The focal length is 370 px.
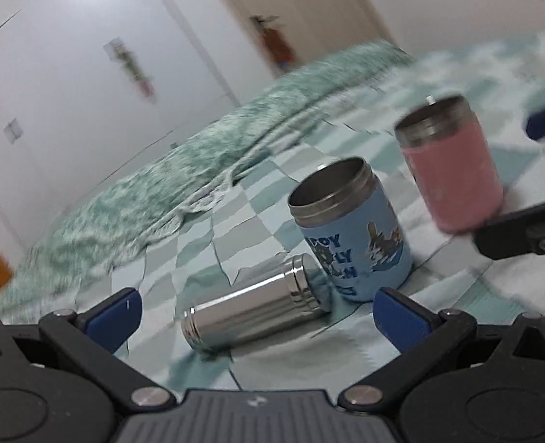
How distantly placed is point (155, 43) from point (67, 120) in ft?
2.44

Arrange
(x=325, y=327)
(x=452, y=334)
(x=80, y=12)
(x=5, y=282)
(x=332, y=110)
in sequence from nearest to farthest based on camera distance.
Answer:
(x=452, y=334) → (x=325, y=327) → (x=332, y=110) → (x=5, y=282) → (x=80, y=12)

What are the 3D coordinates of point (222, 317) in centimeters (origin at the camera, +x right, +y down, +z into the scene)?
(-5.0, 9.8, 36.0)

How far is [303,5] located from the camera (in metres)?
2.15

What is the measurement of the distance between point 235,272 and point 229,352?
176 mm

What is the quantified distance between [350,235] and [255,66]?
2.14m

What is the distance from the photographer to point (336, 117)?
100.5 centimetres

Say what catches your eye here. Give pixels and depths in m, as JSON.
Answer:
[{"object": "upright blue cup", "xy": [352, 230], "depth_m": 0.290}, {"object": "pink cup", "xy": [450, 167], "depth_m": 0.293}, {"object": "steel cup", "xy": [254, 316], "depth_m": 0.350}]

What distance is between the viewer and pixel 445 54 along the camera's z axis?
0.87 metres

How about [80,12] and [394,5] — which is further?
[394,5]

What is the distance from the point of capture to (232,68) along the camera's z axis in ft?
7.06

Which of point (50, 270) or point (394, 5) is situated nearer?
point (50, 270)

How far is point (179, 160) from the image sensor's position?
116.3cm

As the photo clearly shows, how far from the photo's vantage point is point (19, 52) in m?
1.78

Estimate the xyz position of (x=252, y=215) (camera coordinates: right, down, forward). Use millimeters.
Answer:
(-38, -12, 714)

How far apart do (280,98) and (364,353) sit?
38.71 inches

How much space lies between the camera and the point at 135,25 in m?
1.94

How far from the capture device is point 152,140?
2.14 metres
